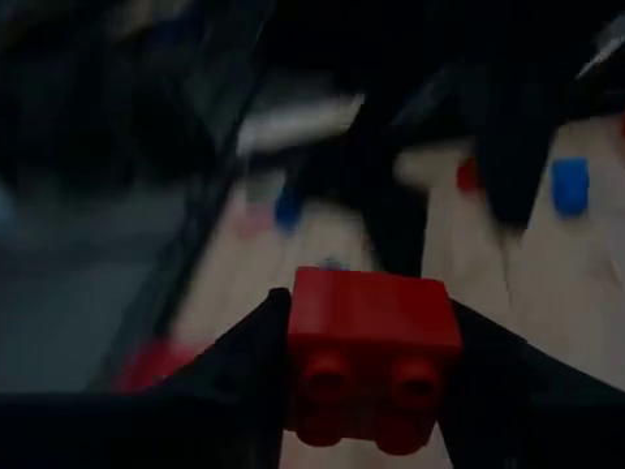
Q: In this image, is the red block at (373, 352) less than 1 cm from the tips of the fingers? Return JSON.
A: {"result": false}
